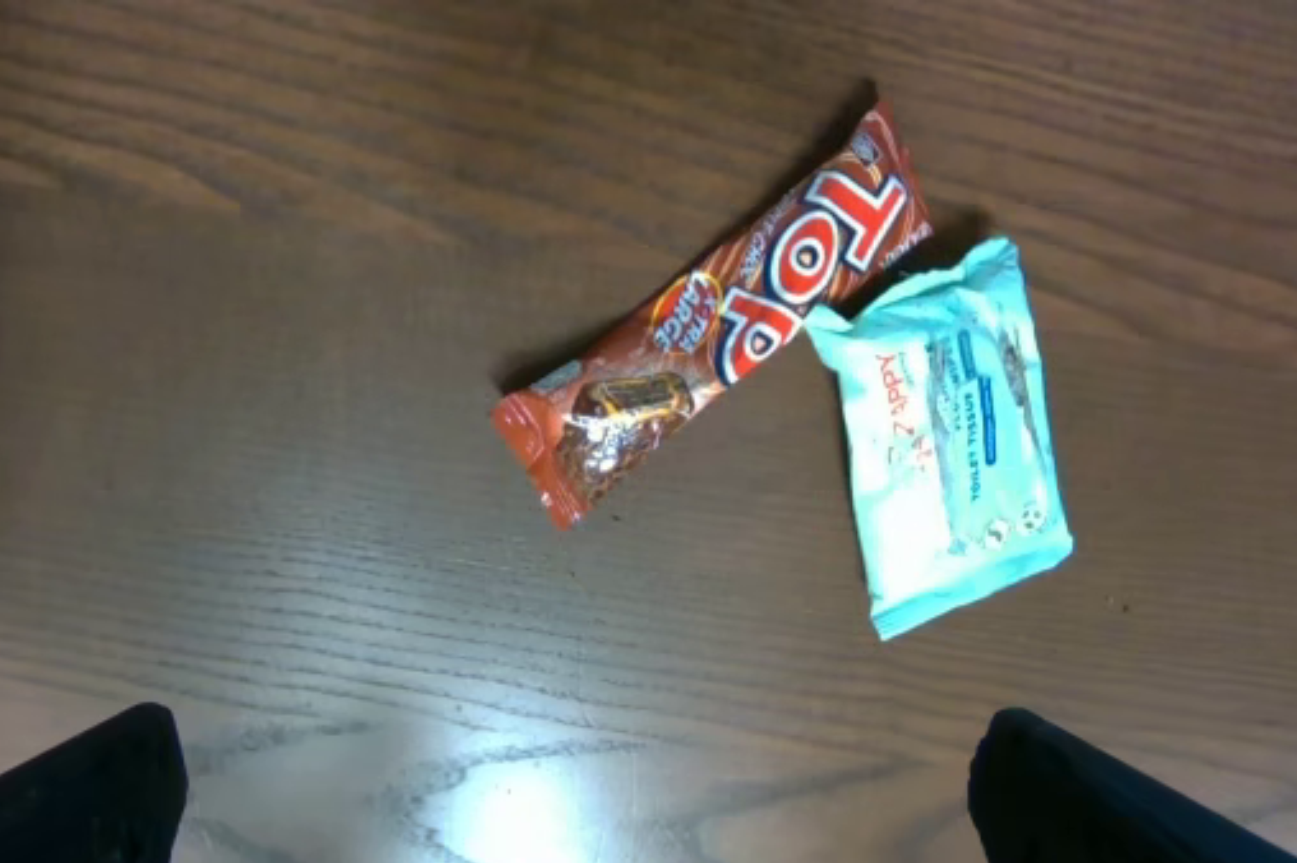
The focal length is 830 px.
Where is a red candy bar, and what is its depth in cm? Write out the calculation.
Pixel: (580, 425)
Edge pixels: (529, 470), (908, 159)
Size in pixels = √((908 − 529)² + (470 − 159)²) = 490 px
Actual size ≈ 17.0 cm
Distance = focal length × actual size / size in pixels = 830 × 17.0 / 490 = 28.8 cm
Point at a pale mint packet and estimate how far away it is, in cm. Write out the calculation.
Pixel: (933, 358)
Edge pixels: (910, 279), (980, 596)
Size in pixels = √((980 − 910)² + (596 − 279)²) = 325 px
Actual size ≈ 12.0 cm
Distance = focal length × actual size / size in pixels = 830 × 12.0 / 325 = 30.6 cm
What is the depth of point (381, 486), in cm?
30.3
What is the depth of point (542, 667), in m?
0.319
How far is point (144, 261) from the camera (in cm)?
28.4
